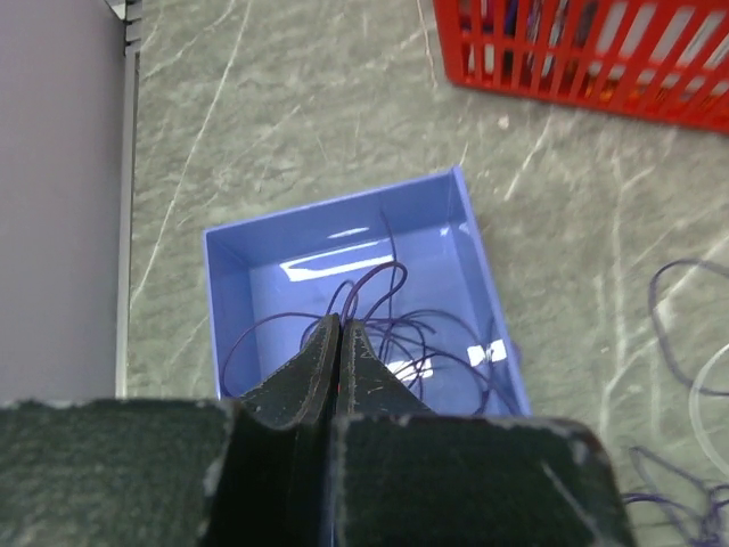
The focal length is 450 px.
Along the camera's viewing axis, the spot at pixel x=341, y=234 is 32.3 cm out.
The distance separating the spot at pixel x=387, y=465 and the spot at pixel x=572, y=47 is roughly 32.9 cm.
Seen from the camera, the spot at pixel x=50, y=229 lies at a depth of 34.2 cm.
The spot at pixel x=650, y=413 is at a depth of 27.9 cm.
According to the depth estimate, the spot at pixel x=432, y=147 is 36.1 cm from the camera.
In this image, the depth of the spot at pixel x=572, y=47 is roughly 28.5 cm.
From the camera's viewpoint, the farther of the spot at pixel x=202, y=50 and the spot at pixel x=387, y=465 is the spot at pixel x=202, y=50.
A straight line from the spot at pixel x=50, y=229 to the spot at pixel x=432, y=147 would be 30.6 cm long.
